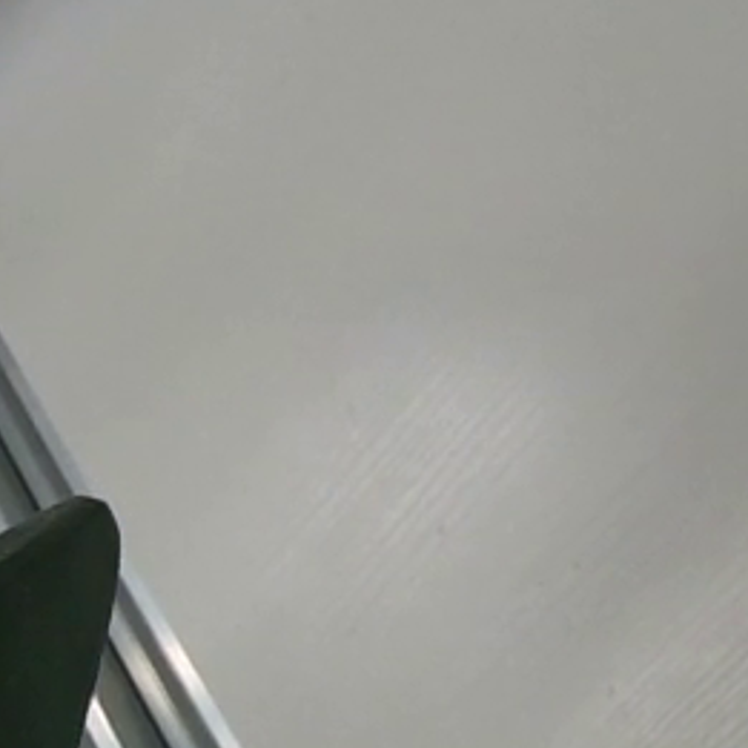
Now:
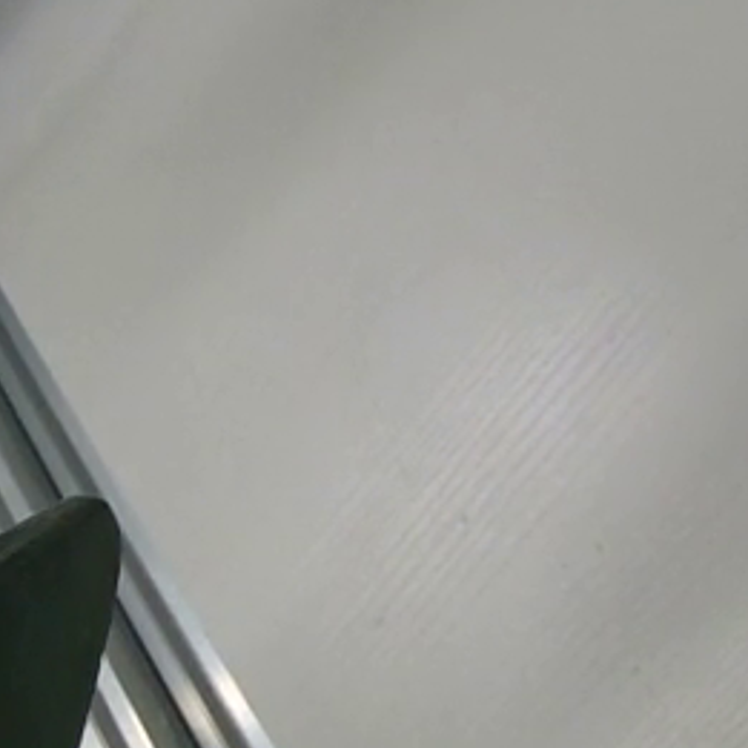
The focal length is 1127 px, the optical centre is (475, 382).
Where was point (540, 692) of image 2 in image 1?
[514, 707]
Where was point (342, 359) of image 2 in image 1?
[317, 361]
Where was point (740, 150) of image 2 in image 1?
[726, 164]
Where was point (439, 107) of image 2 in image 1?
[420, 104]
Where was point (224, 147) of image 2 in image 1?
[197, 135]
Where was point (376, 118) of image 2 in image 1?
[355, 113]
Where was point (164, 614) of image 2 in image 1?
[134, 614]
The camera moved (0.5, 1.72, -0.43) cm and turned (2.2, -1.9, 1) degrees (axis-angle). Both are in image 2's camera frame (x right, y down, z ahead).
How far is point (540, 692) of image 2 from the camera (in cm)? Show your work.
Same point in image 1: (514, 707)
Lens distortion: small
With the camera's turn undone = (514, 707) rotated by (-2.2, 1.9, -1) degrees = (558, 754)
Disparity in y = 754 - 692 = 62 px
Pixels from centre = 754 - 382 = 372 px
Depth = (focal length * move down - pixels from centre * move ahead) / disparity = (1127 * 1.72 - 372 * (-0.43)) / 62 = (1938.44 - (-159.96)) / 62 = 2098.4 / 62 = 33.8 cm
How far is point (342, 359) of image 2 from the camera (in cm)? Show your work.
Same point in image 1: (317, 361)
Lens distortion: small
With the camera's turn undone = (317, 361) rotated by (-2.2, 1.9, -1) degrees = (355, 407)
Disparity in y = 407 - 359 = 48 px
Pixels from centre = 407 - 382 = 25 px
Depth = (focal length * move down - pixels from centre * move ahead) / disparity = (1127 * 1.72 - 25 * (-0.43)) / 48 = (1938.44 - (-10.75)) / 48 = 1949.19 / 48 = 40.6 cm
